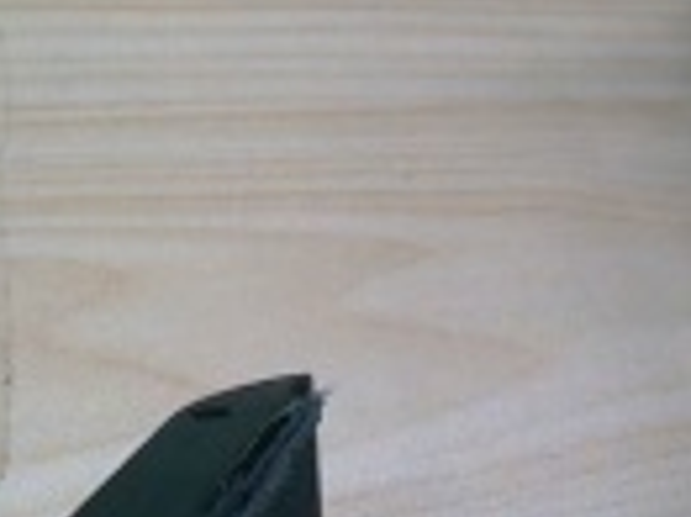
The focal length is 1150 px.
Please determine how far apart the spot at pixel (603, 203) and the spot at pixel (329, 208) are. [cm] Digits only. 4.3
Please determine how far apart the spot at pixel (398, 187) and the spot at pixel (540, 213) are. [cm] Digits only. 2.2
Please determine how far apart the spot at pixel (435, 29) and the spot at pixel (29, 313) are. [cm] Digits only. 9.0
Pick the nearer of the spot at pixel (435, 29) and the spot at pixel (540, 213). spot at pixel (540, 213)
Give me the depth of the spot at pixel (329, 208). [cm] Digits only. 17.9
